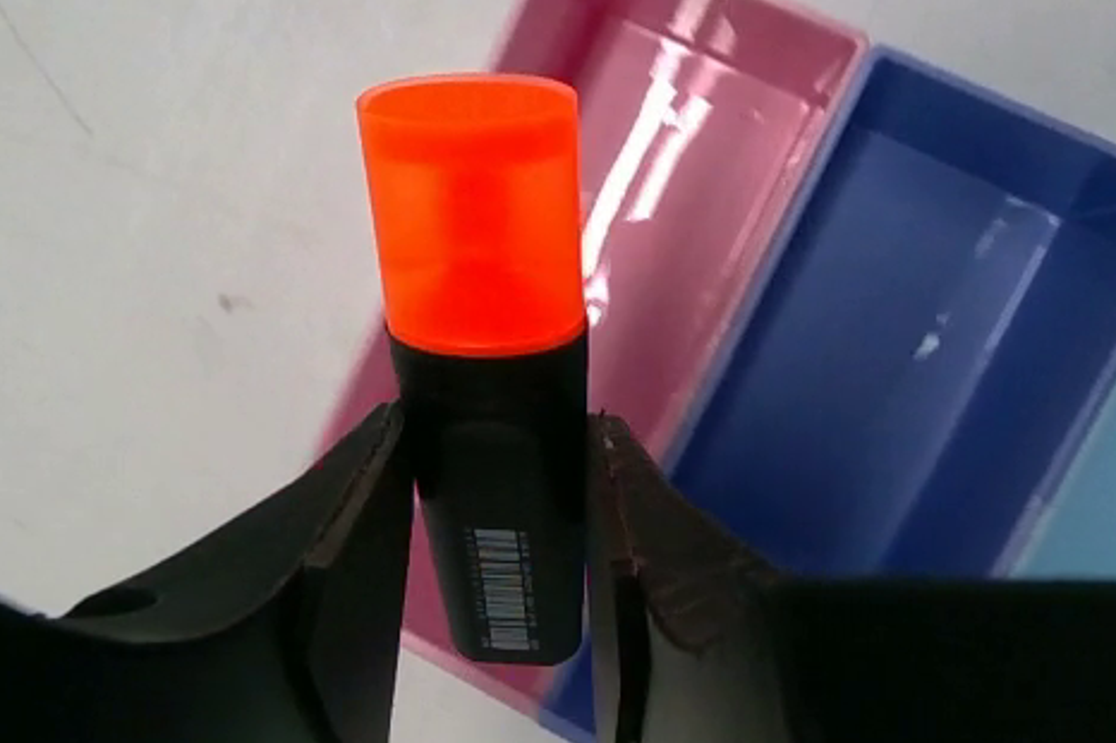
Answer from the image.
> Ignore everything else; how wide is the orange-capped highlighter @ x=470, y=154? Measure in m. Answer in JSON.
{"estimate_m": 0.026}
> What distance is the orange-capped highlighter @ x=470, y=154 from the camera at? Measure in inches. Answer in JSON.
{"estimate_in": 4.3}
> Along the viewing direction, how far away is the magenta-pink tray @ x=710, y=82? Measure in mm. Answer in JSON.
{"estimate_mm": 269}
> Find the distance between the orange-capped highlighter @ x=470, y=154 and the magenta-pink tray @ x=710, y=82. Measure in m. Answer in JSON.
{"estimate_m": 0.177}
